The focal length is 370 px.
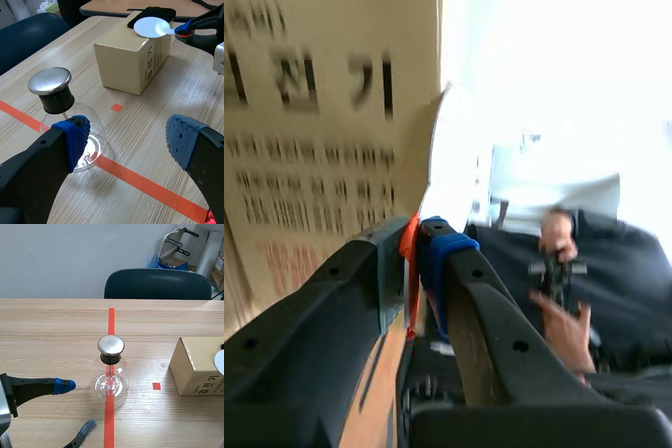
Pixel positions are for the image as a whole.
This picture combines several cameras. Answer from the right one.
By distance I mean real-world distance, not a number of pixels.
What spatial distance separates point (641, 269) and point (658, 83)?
1.575 metres

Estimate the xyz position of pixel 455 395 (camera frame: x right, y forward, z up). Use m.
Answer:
(0.016, 0.819, -0.385)

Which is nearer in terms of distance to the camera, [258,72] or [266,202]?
[258,72]

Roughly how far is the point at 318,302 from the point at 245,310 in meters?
0.157

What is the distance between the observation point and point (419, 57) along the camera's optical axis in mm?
126

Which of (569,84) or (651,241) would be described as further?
(569,84)

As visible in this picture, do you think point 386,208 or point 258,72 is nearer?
point 258,72

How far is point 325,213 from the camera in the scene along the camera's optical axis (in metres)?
0.163

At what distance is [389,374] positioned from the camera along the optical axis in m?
0.615

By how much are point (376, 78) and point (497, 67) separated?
2.201 m

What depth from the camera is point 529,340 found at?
0.066 m

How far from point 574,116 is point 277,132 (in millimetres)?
2724

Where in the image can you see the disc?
[450, 158]

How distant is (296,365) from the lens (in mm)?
64

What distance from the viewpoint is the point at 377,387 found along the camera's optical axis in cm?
52.8

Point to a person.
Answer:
(567,317)

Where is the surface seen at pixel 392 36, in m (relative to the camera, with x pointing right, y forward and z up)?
(-0.019, 0.123, 0.064)

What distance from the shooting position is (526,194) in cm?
324.8

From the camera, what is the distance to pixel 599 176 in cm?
288.2
